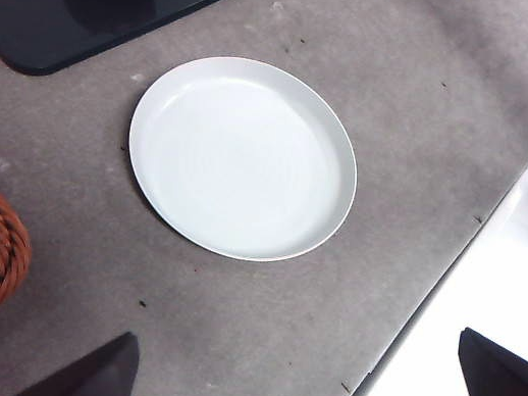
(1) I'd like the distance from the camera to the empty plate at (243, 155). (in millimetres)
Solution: approx. 389 mm
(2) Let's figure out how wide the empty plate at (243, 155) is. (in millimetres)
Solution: approx. 189 mm
